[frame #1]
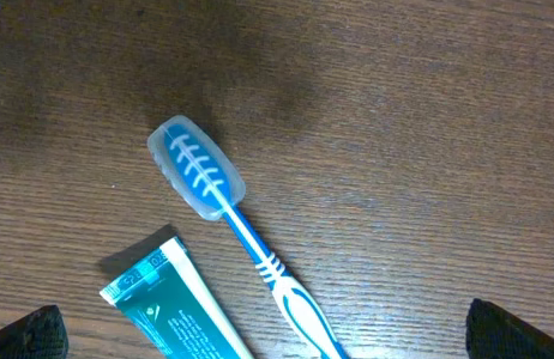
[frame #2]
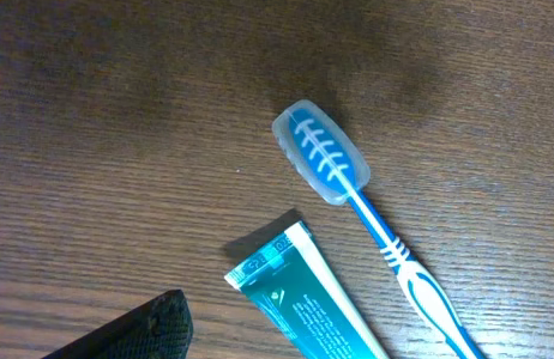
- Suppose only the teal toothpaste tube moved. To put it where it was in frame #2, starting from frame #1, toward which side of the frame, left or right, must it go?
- right
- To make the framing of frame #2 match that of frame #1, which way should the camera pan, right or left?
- right
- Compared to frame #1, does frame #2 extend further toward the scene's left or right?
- left
